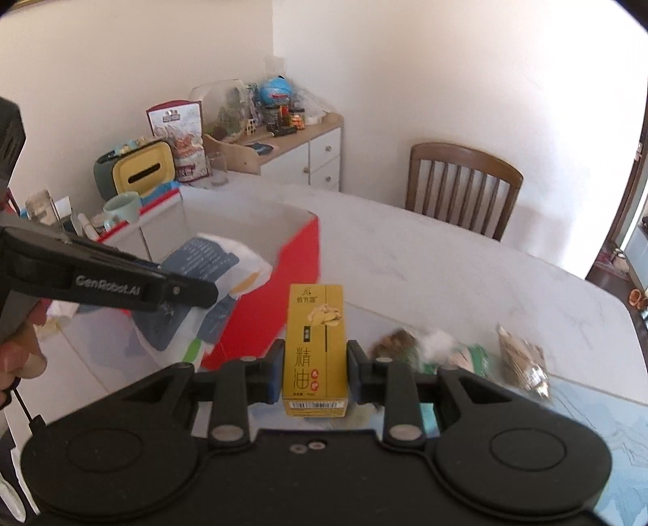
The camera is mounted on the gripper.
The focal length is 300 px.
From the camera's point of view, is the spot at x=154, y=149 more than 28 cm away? Yes
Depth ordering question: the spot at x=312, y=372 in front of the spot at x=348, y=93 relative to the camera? Yes
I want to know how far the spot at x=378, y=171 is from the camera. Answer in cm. ~124.2 cm
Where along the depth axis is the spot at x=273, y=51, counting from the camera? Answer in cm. ~107.8 cm
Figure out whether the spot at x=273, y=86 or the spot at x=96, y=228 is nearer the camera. The spot at x=96, y=228
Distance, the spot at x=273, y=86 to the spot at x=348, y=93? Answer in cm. ~31.2 cm
